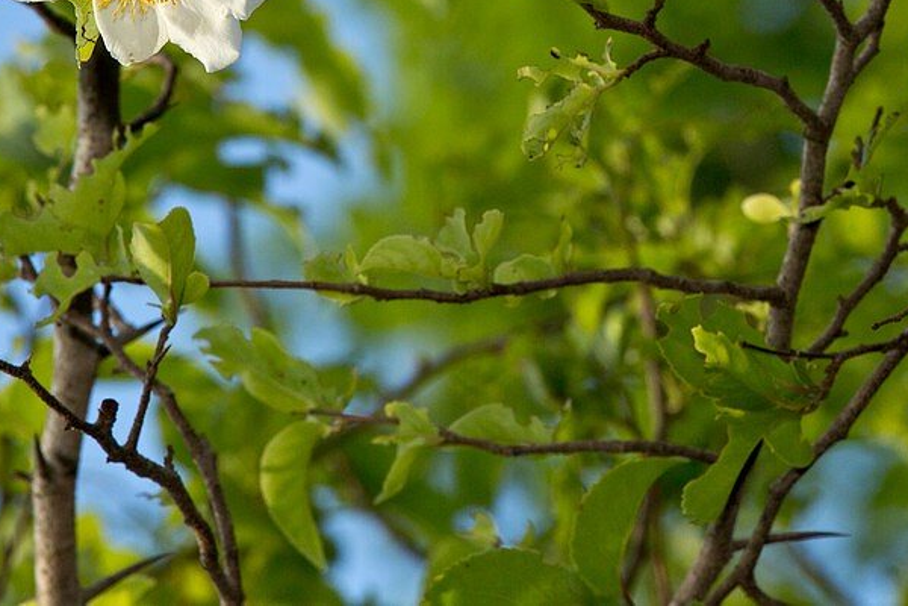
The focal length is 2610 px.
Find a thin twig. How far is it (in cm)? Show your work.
Position in the image: (507, 287)
Opposite edges: (123, 282), (766, 287)
Span in pixels = sqrt((766 - 123)**2 + (287 - 282)**2) = 643 px
Physical span ~ 15.8 cm
Distance = focal length * physical span / span in pixels = 2610 * 15.8 / 643 = 64.1 cm
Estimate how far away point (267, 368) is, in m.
0.69
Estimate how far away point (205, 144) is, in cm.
95.4
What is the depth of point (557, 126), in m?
0.62
